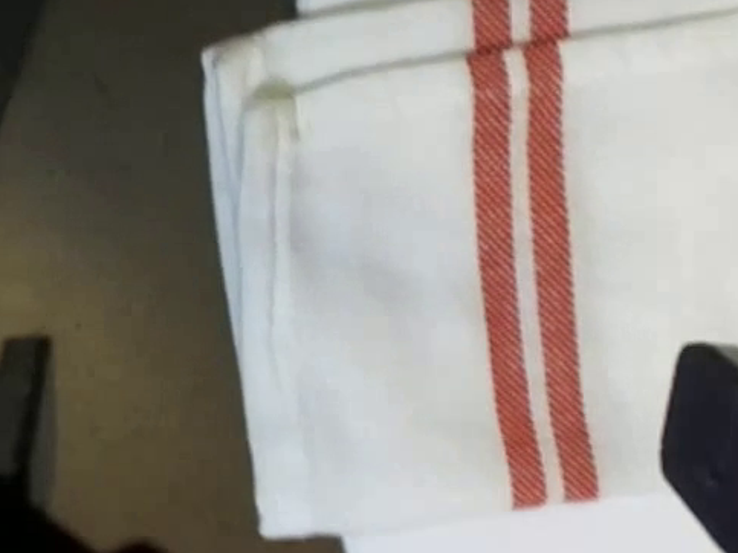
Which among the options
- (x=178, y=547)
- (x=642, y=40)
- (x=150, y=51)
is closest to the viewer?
(x=642, y=40)

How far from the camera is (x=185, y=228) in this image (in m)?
1.111

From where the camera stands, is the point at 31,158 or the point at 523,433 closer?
the point at 523,433

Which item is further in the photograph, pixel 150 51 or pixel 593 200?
pixel 150 51

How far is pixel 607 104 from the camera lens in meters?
0.302

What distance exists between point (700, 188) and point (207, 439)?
0.922 meters

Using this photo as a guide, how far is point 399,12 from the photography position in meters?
0.285

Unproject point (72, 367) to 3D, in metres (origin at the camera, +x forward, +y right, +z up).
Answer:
(1.129, -0.305, -0.095)

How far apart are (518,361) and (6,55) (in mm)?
155

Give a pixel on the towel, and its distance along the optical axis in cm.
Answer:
(695, 210), 31.2 cm

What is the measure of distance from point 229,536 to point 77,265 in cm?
34.3

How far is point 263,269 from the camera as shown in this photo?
29.0 cm

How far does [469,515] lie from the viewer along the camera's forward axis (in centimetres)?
31.4

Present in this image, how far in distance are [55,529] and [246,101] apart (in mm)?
185

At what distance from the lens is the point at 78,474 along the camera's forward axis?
116.3 centimetres

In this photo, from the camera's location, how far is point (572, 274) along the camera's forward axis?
30.9 centimetres

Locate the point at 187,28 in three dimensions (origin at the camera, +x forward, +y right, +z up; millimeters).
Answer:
(1042, -170, 234)

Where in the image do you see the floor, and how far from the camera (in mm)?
(100, 226), 1092 mm

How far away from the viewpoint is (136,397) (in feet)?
3.772
